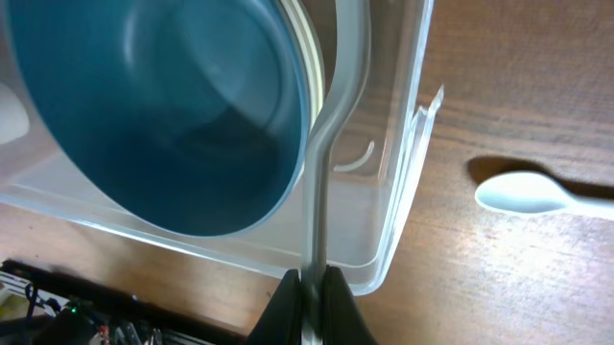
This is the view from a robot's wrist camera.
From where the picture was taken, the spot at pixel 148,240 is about 7.8 inches away.
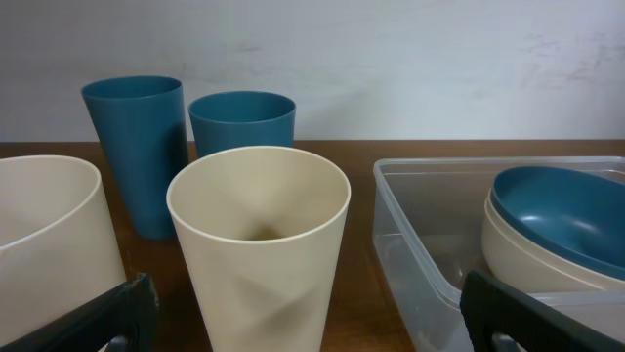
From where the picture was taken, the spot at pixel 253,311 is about 6.1 inches away.
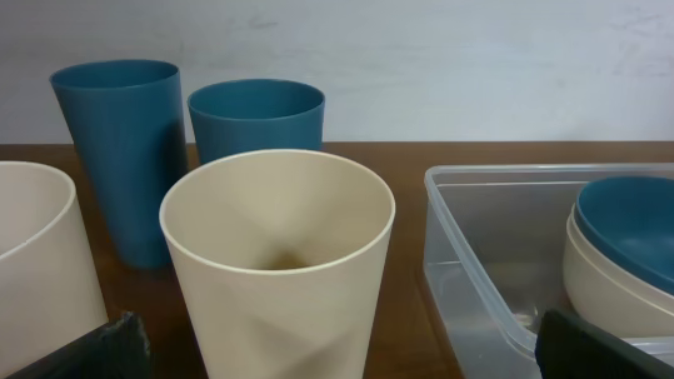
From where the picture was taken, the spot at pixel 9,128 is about 23.4 inches away.
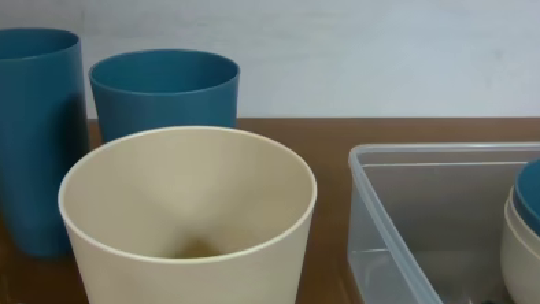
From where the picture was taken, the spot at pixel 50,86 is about 11.7 inches away.
